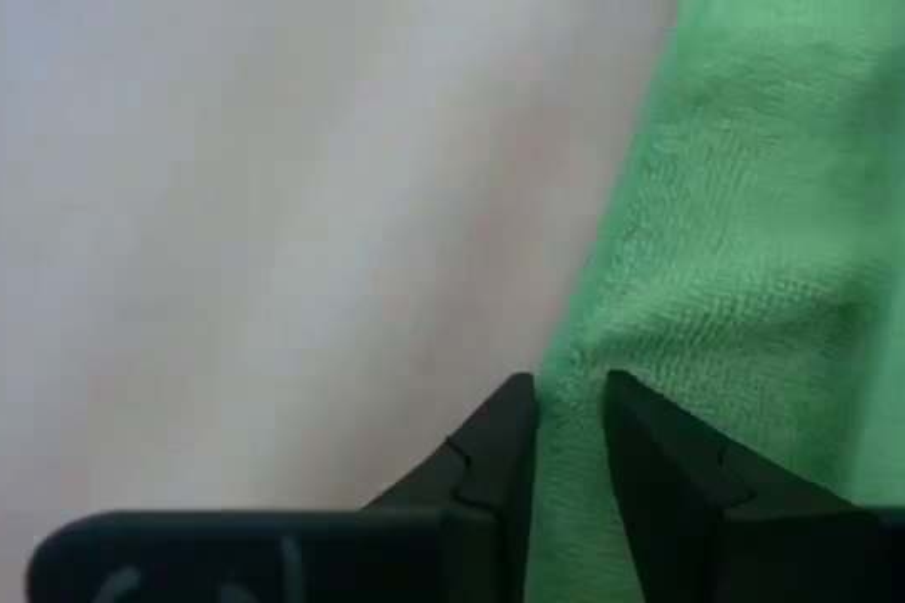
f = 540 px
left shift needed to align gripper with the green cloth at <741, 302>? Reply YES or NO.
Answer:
NO
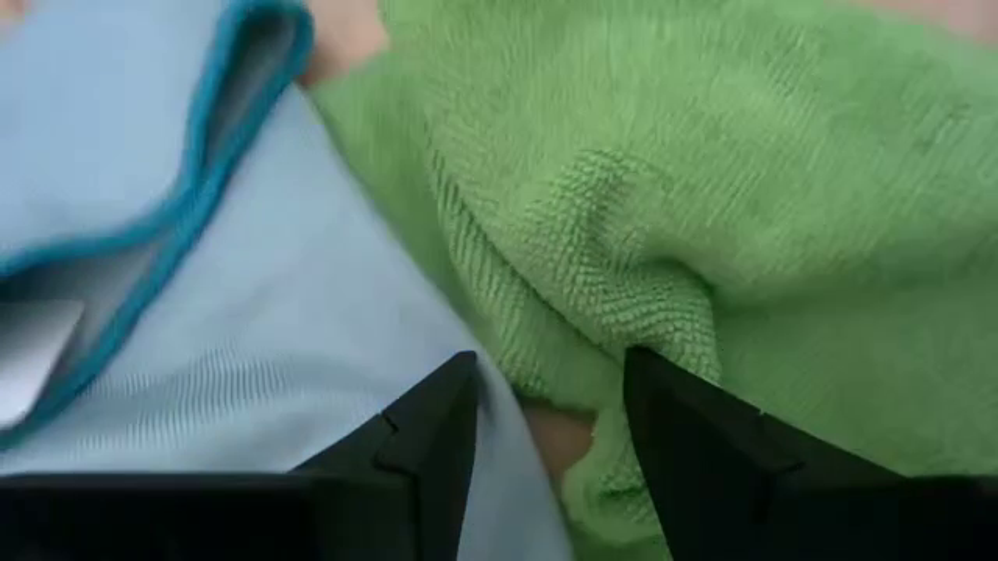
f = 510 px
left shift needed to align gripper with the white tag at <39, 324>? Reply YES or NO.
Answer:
YES
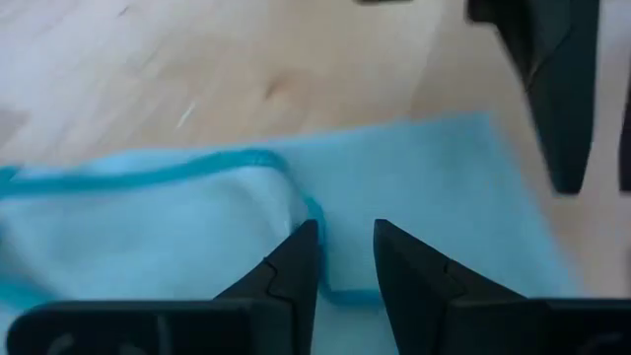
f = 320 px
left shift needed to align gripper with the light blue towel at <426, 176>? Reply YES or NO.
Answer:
NO
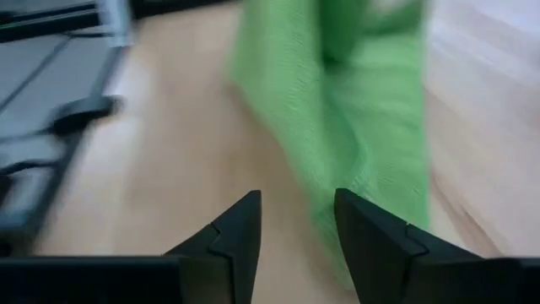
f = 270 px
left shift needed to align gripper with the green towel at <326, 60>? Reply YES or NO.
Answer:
NO
